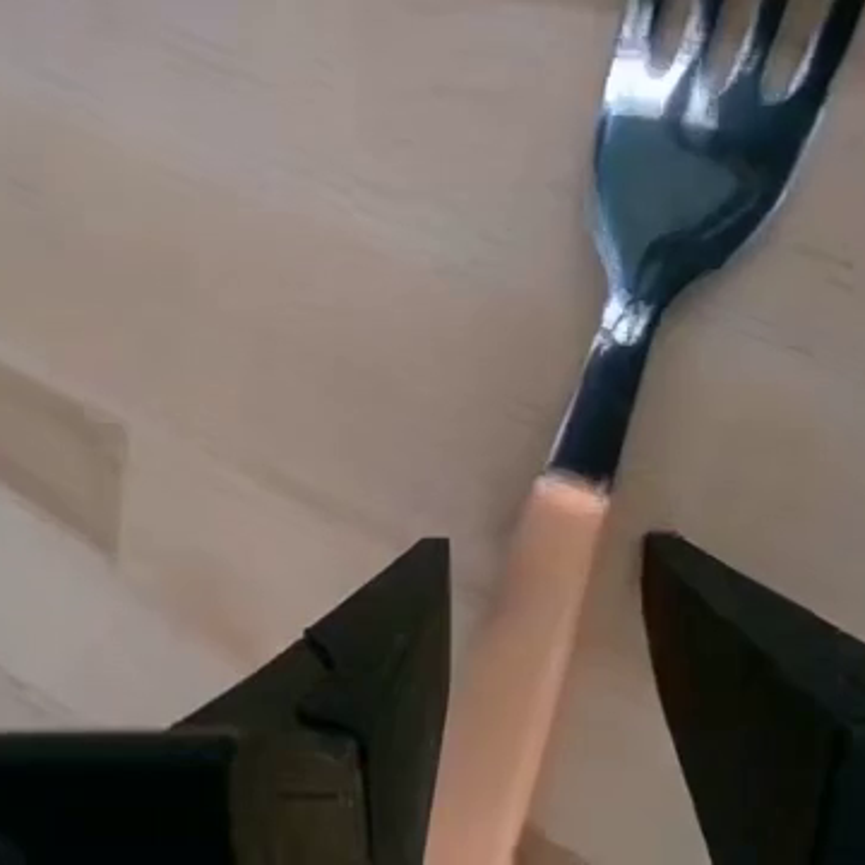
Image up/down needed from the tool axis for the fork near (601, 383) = up
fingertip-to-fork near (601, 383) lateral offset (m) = right: 0.005
